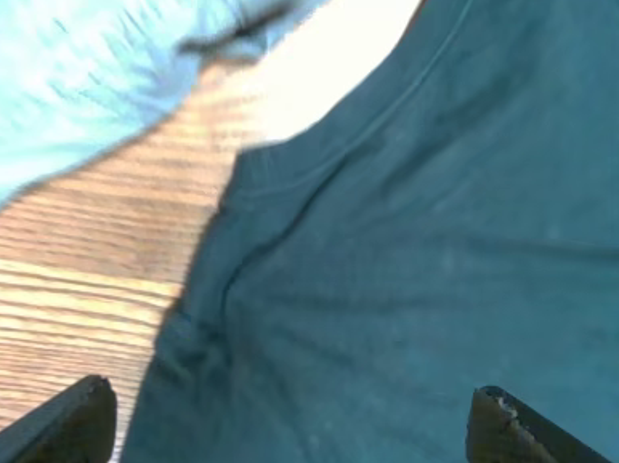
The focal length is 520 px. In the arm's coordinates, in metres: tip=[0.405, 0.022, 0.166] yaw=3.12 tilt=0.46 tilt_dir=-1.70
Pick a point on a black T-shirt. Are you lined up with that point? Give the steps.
Black T-shirt: pixel (523, 229)
Spot straight below the gripper: (275, 286)
Gap right in the image ≈ 0.128 m
Gap up in the image ≈ 0.030 m
Image right, in the arm's axes = (cos(yaw), sin(yaw)) = (cos(3.12), sin(3.12)) = (-1.000, 0.022)
Image up, in the arm's axes = (-sin(yaw), cos(yaw)) = (-0.022, -1.000)
Move = gap right * image right + gap up * image up = 0.128 * (-1.000, 0.022) + 0.030 * (-0.022, -1.000) = (-0.129, -0.027) m
New position = tip + move = (0.405, 0.022) + (-0.129, -0.027) = (0.276, -0.005) m
Length of the move = sqrt((-0.129)^2 + (-0.027)^2) = 0.132 m
Lined up (within 0.02 m)? 0.132 >= 0.02, so no
